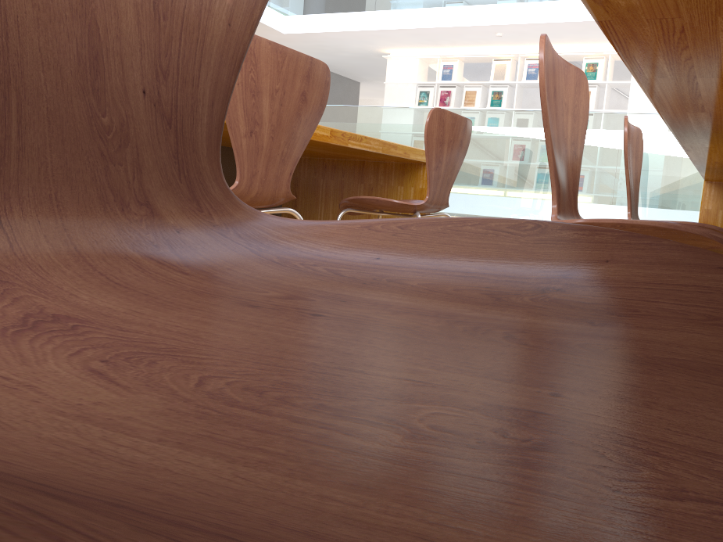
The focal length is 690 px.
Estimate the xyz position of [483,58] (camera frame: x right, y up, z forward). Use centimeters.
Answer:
(157, 273, 893)

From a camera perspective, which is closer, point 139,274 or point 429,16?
point 139,274

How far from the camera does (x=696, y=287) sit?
30 centimetres

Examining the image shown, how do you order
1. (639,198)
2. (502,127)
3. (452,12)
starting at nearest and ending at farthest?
(639,198)
(502,127)
(452,12)

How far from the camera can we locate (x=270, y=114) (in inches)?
55.2

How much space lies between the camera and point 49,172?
0.27m

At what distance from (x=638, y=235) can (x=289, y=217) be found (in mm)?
2921

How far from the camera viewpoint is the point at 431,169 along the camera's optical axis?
7.24 ft

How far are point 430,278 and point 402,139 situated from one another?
2785 millimetres

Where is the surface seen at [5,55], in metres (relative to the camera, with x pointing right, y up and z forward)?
(-0.13, 0.08, 0.25)

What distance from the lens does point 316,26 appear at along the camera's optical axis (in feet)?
28.3

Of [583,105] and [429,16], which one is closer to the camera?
[583,105]

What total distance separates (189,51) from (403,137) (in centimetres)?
277

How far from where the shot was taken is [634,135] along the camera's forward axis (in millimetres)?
2183

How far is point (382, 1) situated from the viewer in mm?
8293

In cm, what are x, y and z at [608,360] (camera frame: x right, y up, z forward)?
(7, -3, 20)

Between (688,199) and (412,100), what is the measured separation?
7.07 meters

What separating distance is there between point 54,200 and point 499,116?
277 centimetres

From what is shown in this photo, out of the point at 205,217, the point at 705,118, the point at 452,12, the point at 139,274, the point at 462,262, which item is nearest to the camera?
the point at 139,274

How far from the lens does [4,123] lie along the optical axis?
25cm

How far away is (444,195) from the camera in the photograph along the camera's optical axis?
2.35m

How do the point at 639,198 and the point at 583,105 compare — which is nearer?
the point at 583,105

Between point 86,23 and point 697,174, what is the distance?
270cm
